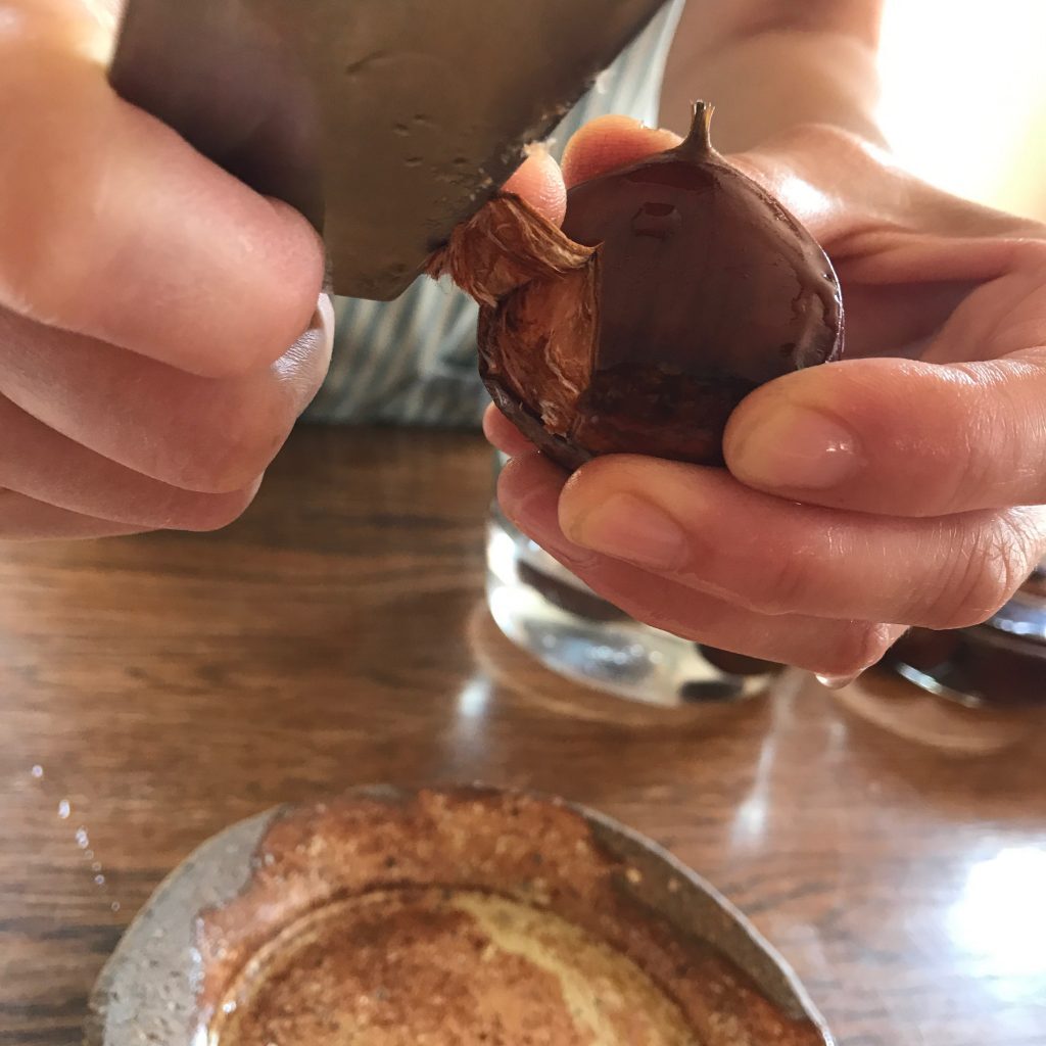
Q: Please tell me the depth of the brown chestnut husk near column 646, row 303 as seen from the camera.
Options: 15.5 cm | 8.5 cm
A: 15.5 cm
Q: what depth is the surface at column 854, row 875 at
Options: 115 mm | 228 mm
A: 228 mm
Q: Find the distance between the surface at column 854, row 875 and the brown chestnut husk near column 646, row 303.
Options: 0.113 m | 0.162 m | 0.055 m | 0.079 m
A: 0.113 m
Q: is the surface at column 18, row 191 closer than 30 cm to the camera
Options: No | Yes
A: Yes
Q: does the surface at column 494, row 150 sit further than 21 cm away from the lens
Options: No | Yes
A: No
